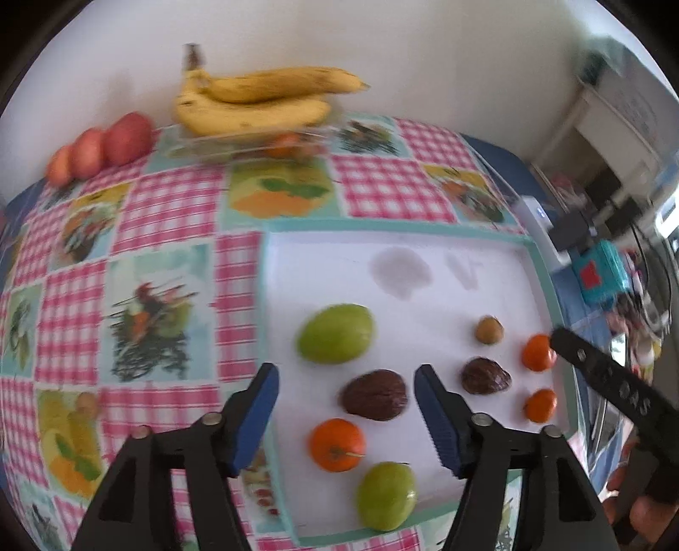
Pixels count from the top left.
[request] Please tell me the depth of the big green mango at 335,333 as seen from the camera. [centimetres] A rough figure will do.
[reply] approximately 15 cm
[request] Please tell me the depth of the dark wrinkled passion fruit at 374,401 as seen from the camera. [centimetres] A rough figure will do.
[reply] approximately 15 cm
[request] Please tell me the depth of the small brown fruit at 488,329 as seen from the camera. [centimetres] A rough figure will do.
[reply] approximately 19 cm
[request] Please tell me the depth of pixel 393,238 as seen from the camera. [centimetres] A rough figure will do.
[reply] approximately 22 cm
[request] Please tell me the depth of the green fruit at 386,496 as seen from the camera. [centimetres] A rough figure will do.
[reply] approximately 12 cm
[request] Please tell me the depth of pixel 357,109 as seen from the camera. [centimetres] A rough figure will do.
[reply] approximately 33 cm
